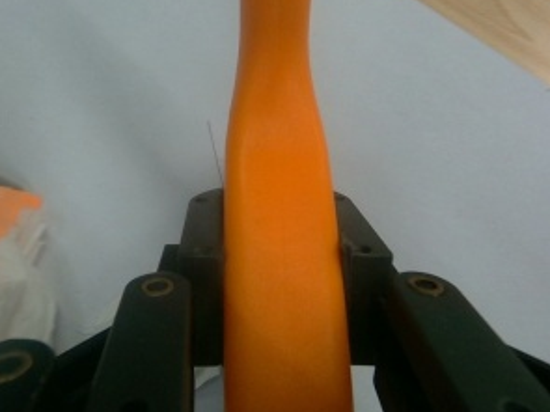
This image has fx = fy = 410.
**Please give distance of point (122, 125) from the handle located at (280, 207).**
Around 0.111 metres

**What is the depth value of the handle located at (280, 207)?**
Around 0.082 metres

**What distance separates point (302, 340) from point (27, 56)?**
Around 0.179 metres

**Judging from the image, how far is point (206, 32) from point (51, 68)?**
Around 0.074 metres

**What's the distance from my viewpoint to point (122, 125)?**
Around 0.165 metres

